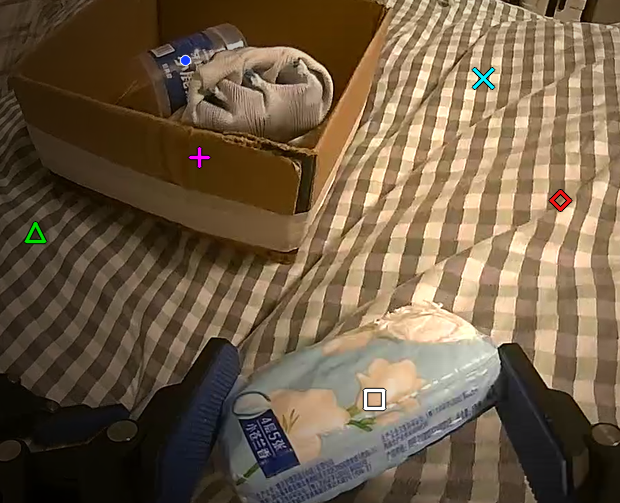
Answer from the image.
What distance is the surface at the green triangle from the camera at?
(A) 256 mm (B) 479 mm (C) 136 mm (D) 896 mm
A
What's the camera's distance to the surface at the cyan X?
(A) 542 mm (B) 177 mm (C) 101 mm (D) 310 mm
D
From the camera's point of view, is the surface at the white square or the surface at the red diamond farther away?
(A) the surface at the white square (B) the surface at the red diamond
B
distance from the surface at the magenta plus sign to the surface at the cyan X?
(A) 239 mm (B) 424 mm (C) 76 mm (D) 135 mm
A
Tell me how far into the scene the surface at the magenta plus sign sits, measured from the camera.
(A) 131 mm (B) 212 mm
B
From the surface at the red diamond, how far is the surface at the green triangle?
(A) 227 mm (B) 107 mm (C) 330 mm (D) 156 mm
C
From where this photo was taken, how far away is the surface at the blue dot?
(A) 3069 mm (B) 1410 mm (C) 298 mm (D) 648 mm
C
